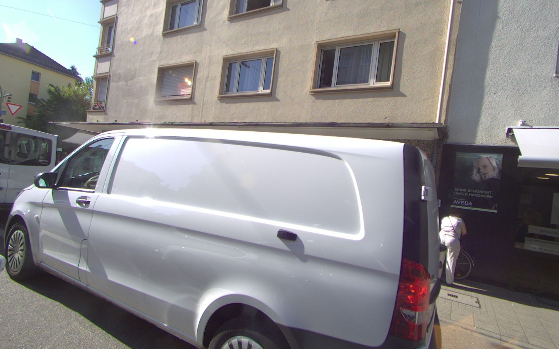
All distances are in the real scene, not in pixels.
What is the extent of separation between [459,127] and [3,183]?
31.2 feet

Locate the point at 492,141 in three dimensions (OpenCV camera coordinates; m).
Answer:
(4.54, -0.69, 6.28)

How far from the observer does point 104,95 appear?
15.3 metres

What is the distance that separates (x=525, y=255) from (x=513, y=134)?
2.35m

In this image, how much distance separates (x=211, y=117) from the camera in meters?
10.7

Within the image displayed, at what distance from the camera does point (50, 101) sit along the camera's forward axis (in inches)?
1371

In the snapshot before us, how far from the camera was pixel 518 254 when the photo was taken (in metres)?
5.81

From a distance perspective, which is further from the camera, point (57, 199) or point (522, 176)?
point (522, 176)

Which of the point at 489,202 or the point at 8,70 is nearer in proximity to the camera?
the point at 489,202

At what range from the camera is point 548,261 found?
18.3 ft

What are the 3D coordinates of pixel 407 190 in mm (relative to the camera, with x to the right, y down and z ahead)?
(675, 82, 1547)

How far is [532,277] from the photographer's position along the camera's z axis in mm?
5673

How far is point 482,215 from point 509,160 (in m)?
1.22

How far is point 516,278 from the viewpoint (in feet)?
19.0

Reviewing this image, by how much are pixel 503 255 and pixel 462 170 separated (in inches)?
73.2

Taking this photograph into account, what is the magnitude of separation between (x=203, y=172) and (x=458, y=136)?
20.9ft

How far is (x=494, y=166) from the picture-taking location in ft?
20.3

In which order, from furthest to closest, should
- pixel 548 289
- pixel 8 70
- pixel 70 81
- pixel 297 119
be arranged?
pixel 70 81
pixel 8 70
pixel 297 119
pixel 548 289

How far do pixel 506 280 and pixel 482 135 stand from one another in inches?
116

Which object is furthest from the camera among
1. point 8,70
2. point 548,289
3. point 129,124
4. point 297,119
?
point 8,70

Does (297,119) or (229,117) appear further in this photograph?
(229,117)

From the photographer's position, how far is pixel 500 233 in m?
5.95

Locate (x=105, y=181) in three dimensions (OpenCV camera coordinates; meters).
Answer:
(-1.65, 0.06, 2.82)
